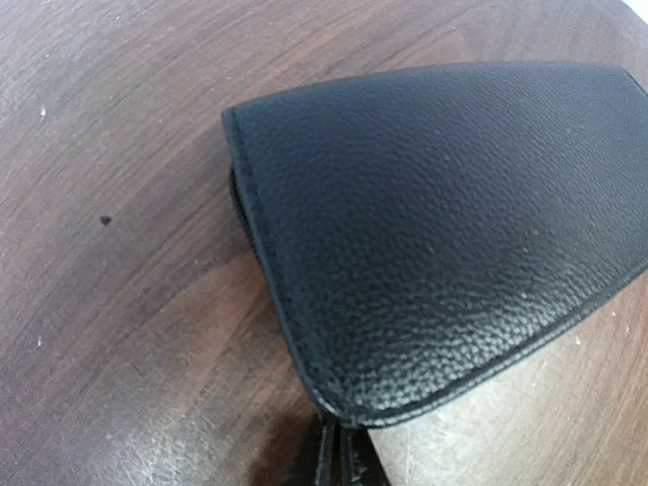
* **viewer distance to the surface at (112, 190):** 0.111 m
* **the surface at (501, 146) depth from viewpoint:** 0.093 m
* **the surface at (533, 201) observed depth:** 0.086 m
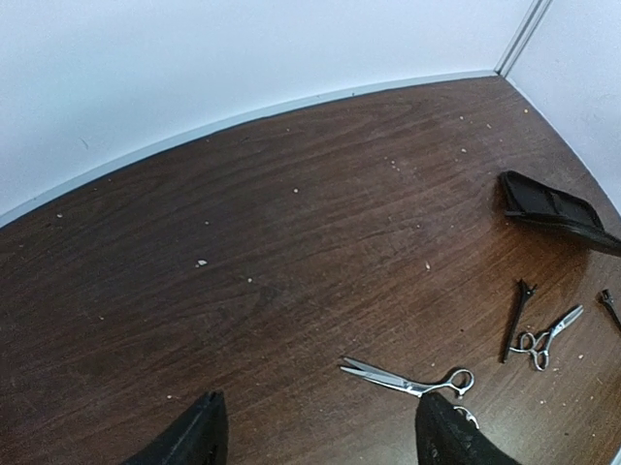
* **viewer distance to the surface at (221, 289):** 0.322 m
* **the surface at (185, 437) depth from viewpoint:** 0.066 m
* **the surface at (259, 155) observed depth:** 0.406 m
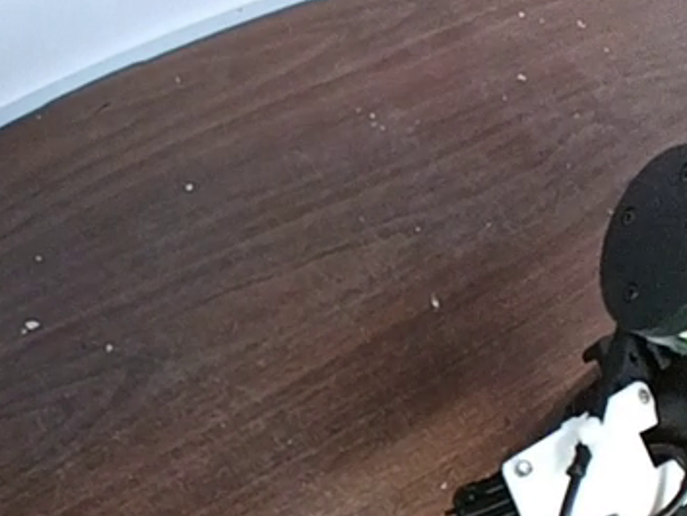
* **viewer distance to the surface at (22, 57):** 0.453 m
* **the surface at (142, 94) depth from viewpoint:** 0.474 m
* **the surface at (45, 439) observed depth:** 0.340 m
